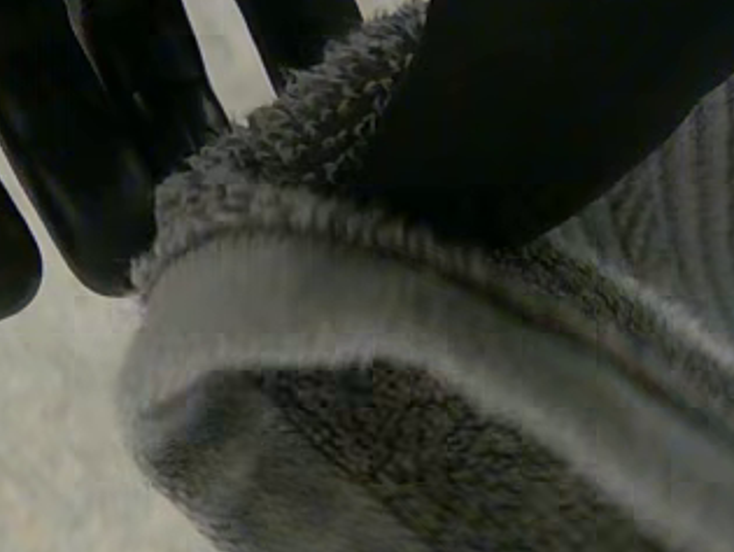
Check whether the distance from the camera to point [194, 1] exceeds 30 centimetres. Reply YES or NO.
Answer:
YES
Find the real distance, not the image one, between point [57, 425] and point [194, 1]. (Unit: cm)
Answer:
Around 35.8 centimetres.
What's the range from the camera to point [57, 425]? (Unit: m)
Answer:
0.676 metres from the camera.
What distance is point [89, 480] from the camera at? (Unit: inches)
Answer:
I'd say 26.9 inches.
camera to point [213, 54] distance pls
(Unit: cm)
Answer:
Around 74.3 centimetres.
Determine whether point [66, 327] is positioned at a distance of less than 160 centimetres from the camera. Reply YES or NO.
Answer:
YES
